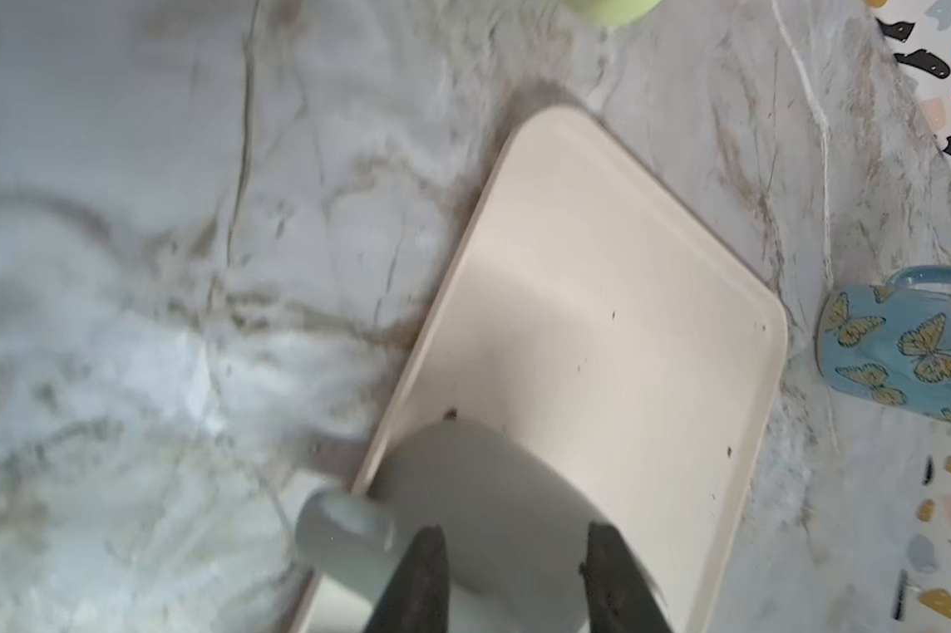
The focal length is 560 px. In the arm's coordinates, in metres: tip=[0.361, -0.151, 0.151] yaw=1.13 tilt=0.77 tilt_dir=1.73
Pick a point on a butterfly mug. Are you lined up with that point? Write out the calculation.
Butterfly mug: pixel (918, 350)
Spot straight below the gripper: (288, 367)
Offset right in the picture ≈ 0.394 m
Offset up in the picture ≈ -0.043 m (as if seen from straight overhead; perspective puts the point's pixel above the landing spot)
Picture right, in the arm's axes = (cos(yaw), sin(yaw)) = (cos(1.13), sin(1.13)) = (0.427, 0.904)
Picture up, in the arm's axes = (-sin(yaw), cos(yaw)) = (-0.904, 0.427)
Move = offset right * picture right + offset up * picture up = 0.394 * (0.427, 0.904) + (-0.043) * (-0.904, 0.427) = (0.207, 0.338) m
Target = tip + move = (0.361, -0.151) + (0.207, 0.338) = (0.568, 0.187) m
Length of the move = sqrt(0.207^2 + 0.338^2) = 0.396 m
Lined up (within 0.02 m)? 0.396 >= 0.02, so no
